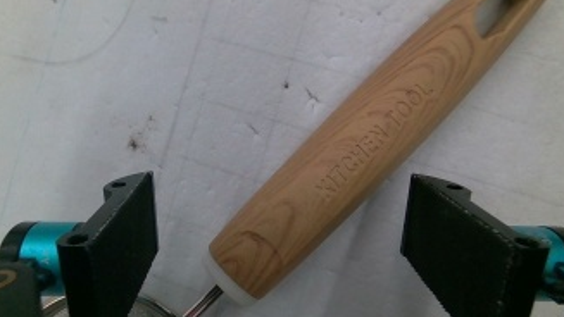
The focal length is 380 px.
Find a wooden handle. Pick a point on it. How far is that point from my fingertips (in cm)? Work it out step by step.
Where the fingertips would meet: pixel (277, 204), depth ≈ 11.4 cm
Wooden handle: pixel (395, 107), depth ≈ 9.6 cm
Forward = object depth − fingertip depth = 9.6 − 11.4 = -1.8 cm
Right of the fingertips ≈ 2.9 cm
Down from the fingertips ≈ -2.6 cm
Straight-line distance = √(forward² + right² + down²) = √((-1.8)² + 2.9² + (-2.6)²) = 4.3 cm
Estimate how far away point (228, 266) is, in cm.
9.7
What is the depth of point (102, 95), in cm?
12.3
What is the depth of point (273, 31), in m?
0.117
